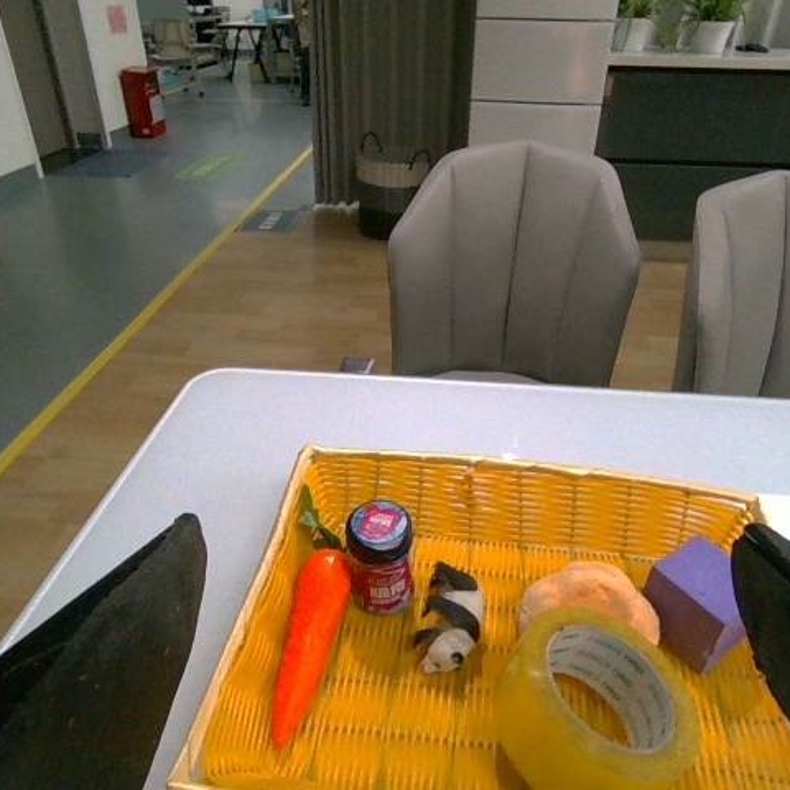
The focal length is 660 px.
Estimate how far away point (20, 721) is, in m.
0.061
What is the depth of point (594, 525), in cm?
54.8
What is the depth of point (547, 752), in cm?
35.0
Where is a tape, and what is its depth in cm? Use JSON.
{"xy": [535, 746], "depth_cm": 35.5}
